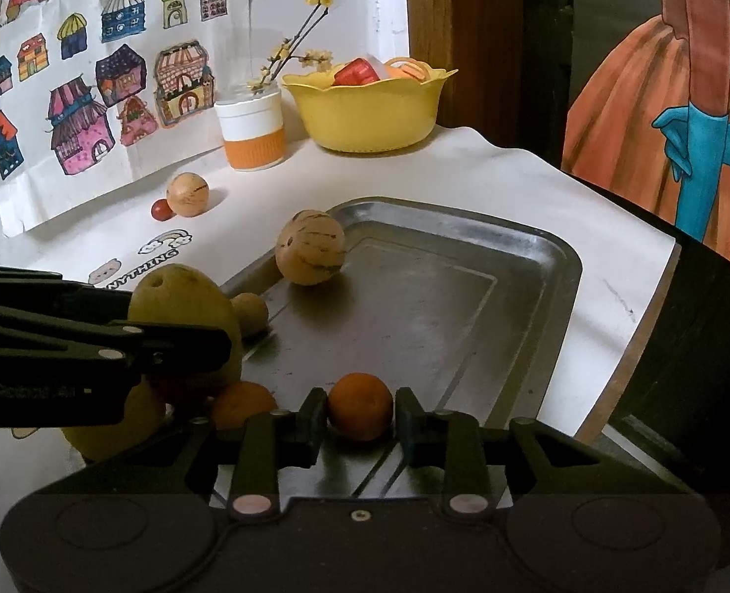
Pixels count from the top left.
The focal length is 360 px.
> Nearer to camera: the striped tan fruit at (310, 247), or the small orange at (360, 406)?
the small orange
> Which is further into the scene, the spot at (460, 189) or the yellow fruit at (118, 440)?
the spot at (460, 189)
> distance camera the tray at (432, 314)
around 8.6 inches
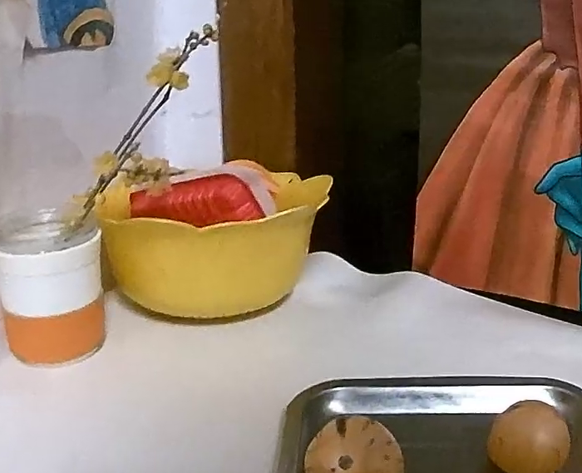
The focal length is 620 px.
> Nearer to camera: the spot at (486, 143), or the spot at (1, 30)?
the spot at (1, 30)
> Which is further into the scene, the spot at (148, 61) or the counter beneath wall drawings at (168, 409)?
the spot at (148, 61)
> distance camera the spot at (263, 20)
around 23.5 inches
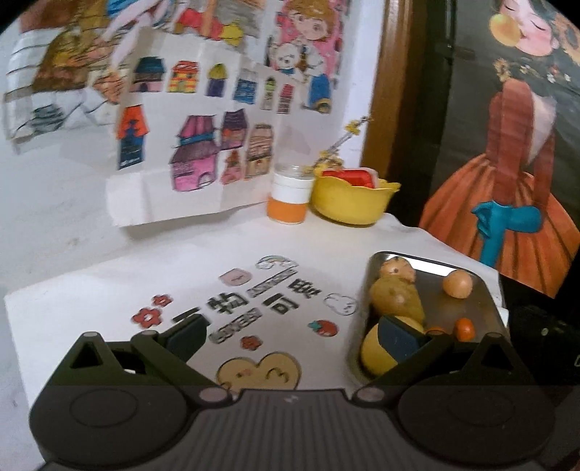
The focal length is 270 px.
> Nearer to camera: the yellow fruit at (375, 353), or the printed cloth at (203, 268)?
the yellow fruit
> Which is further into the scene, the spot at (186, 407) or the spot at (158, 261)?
the spot at (158, 261)
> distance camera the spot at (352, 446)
around 1.6 inches
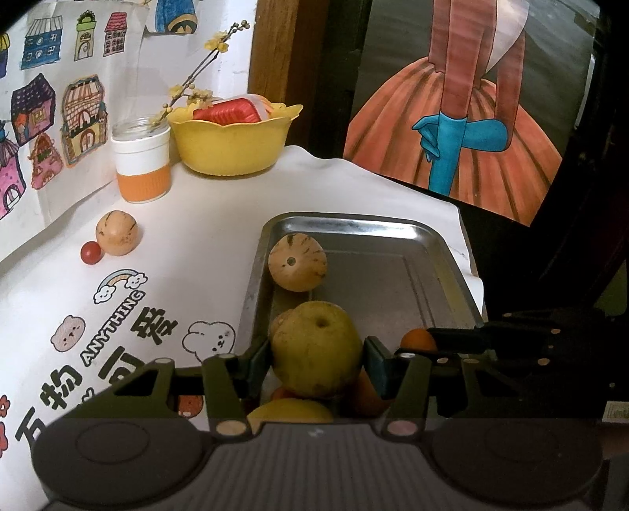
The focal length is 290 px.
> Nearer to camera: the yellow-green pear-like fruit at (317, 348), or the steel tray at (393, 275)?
the yellow-green pear-like fruit
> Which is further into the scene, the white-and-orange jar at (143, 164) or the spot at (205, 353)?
the white-and-orange jar at (143, 164)
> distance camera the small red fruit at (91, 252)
around 9.2 inches
